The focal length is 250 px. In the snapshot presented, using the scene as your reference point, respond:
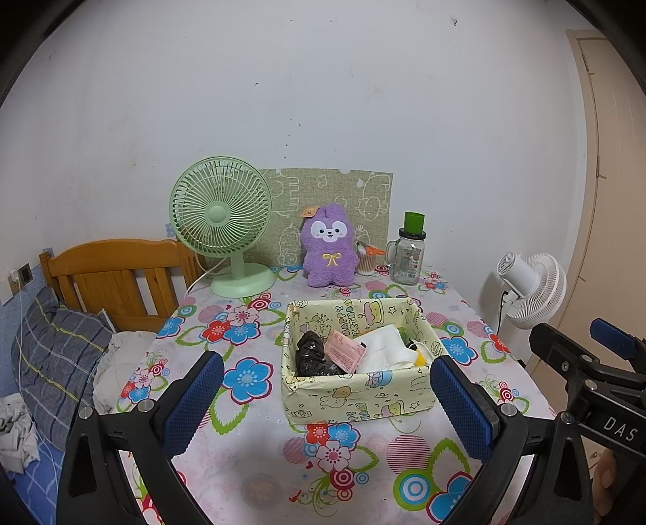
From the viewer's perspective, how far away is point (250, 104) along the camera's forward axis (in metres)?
0.521

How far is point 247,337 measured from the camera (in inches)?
17.22

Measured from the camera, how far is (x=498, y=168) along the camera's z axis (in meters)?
0.641

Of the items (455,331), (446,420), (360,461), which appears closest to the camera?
(360,461)

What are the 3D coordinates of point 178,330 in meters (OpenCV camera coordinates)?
(-0.301, 0.099, 0.437)

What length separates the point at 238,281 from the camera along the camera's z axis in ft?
1.959

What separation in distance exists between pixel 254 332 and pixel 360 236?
1.403 ft

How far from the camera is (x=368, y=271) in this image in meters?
0.691

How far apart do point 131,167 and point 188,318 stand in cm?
54.1

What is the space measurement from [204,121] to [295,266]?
1.688 feet

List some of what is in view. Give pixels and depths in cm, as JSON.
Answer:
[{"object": "purple plush rabbit", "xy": [329, 246], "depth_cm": 60.5}, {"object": "pale yellow cartoon-print box", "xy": [355, 391], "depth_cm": 24.4}, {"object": "green desk fan", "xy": [222, 222], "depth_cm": 44.4}, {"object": "wooden bed headboard", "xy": [113, 275], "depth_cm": 65.3}, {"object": "black bag", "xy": [309, 353], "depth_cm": 29.9}]

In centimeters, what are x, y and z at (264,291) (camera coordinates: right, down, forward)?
(-14.9, 2.2, 59.8)

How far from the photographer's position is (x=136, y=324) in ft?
2.466

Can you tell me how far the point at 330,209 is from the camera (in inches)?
25.68

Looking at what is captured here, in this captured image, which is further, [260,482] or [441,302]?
[441,302]

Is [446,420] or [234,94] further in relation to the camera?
[234,94]

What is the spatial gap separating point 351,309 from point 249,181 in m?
0.305

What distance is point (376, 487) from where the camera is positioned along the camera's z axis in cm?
20.2
